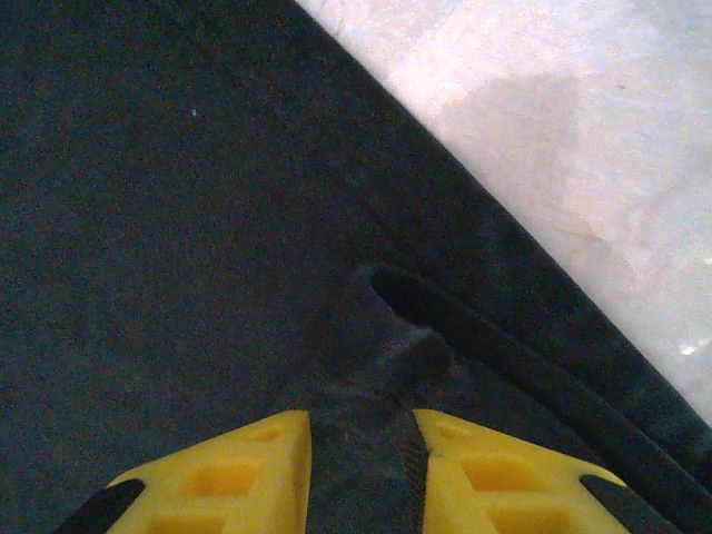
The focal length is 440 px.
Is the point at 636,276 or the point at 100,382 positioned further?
the point at 100,382

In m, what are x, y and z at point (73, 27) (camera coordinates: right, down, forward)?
(-0.080, -0.069, 0.125)

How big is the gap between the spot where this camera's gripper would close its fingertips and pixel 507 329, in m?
0.047

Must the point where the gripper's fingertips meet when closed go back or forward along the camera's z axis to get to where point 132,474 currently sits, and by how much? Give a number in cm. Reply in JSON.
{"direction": "back", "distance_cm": 2.7}

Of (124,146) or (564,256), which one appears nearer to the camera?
(564,256)

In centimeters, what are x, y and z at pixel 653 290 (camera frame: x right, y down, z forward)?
(6.9, 0.5, 9.8)

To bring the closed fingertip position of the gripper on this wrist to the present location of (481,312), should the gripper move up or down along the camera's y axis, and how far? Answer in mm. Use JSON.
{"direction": "up", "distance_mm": 24}

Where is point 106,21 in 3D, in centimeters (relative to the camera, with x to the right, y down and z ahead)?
(-6.8, -6.9, 12.1)

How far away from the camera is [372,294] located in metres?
0.118

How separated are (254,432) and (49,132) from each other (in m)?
0.123

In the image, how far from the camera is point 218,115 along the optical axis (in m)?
0.119

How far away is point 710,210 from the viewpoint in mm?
91

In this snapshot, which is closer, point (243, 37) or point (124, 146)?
point (243, 37)

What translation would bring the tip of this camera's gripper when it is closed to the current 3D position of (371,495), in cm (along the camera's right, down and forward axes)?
(0.5, 3.6, 4.3)

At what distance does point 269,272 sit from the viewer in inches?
5.02

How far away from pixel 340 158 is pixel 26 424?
183 mm

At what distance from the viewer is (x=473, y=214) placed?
10.5 cm

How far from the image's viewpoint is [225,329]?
0.139m

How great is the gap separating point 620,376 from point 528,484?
5.5 centimetres

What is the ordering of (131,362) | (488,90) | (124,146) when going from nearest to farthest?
(488,90) → (124,146) → (131,362)

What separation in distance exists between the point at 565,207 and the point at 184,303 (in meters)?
0.114

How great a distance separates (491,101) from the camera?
0.320 ft

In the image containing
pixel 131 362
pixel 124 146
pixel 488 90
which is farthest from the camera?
pixel 131 362

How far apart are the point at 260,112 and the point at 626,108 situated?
0.085 m

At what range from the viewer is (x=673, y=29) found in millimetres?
84

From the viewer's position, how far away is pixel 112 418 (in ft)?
0.551

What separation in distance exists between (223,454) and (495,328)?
0.233 feet
